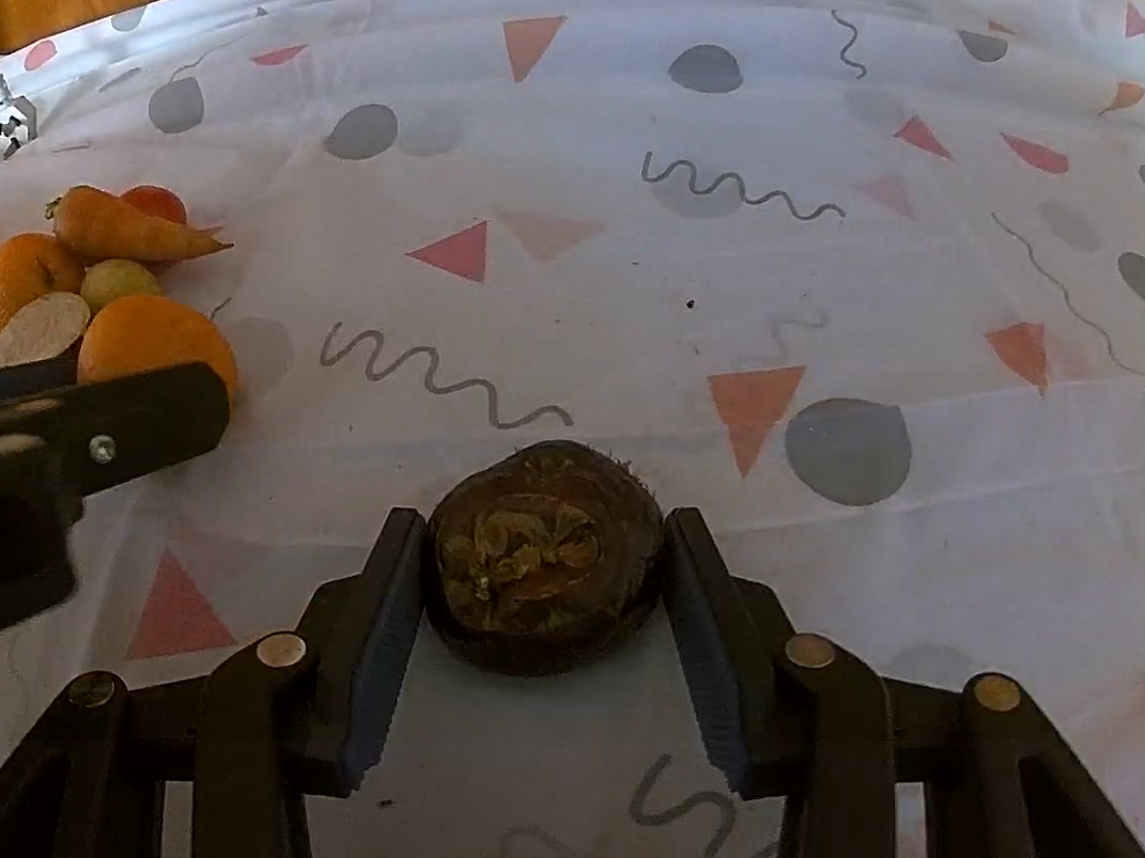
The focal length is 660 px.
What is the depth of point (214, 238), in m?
0.18
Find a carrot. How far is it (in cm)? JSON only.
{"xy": [96, 223], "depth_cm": 16.0}
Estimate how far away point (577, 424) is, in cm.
14.3
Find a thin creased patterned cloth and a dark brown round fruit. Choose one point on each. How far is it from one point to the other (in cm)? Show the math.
Thin creased patterned cloth: pixel (916, 276), depth ≈ 16.8 cm
Dark brown round fruit: pixel (547, 546), depth ≈ 9.8 cm
Offset in the image plane ≈ 12.0 cm
Depth offset = 16.8 - 9.8 = 7.0 cm
Distance = √(offset in the image plane² + depth offset²) = √(12.0² + 7.0²) = 13.9 cm
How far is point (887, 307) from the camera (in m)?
0.16
